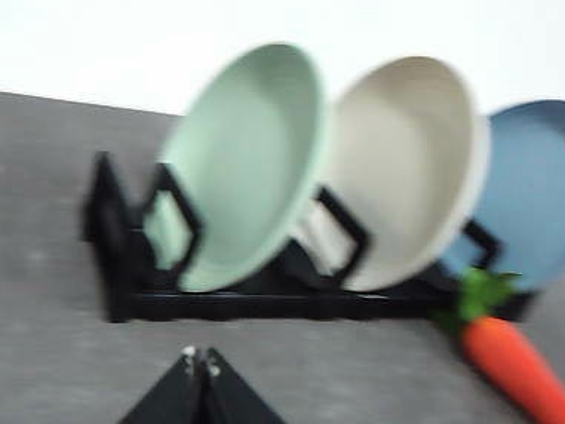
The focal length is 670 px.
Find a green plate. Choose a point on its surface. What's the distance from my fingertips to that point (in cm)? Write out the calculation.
Where the fingertips would meet: pixel (200, 371), depth ≈ 13.3 cm
Green plate: pixel (245, 165), depth ≈ 55.3 cm
Ahead = object depth − fingertip depth = 55.3 − 13.3 = 42.0 cm
Right of the fingertips ≈ 3.7 cm
Down from the fingertips ≈ -8.4 cm
Distance = √(ahead² + right² + down²) = √(42.0² + 3.7² + (-8.4)²) = 43.0 cm
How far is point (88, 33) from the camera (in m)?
0.794
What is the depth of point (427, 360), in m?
0.543
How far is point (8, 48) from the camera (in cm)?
77.4
